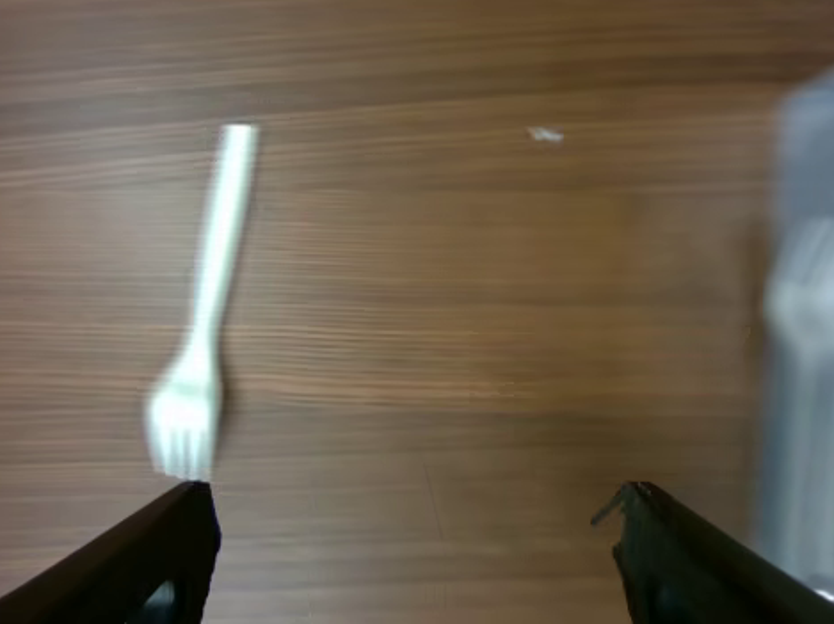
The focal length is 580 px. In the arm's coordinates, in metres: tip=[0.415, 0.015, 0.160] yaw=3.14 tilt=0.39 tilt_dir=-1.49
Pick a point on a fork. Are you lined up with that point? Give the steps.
Fork: at (185, 395)
Spot straight below the gripper: (433, 355)
Offset right in the image: about -0.116 m
Offset up in the image: about -0.020 m
Image right, in the arm's axes = (cos(yaw), sin(yaw)) = (cos(3.14), sin(3.14)) = (-1.000, 0.002)
Image up, in the arm's axes = (-sin(yaw), cos(yaw)) = (-0.002, -1.000)
Move = offset right * image right + offset up * image up = -0.116 * (-1.000, 0.002) + (-0.020) * (-0.002, -1.000) = (0.116, 0.020) m
New position = tip + move = (0.415, 0.015) + (0.116, 0.020) = (0.531, 0.035) m
Length of the move = sqrt(0.116^2 + 0.020^2) = 0.118 m
Lined up (within 0.02 m)? 0.118 >= 0.02, so no
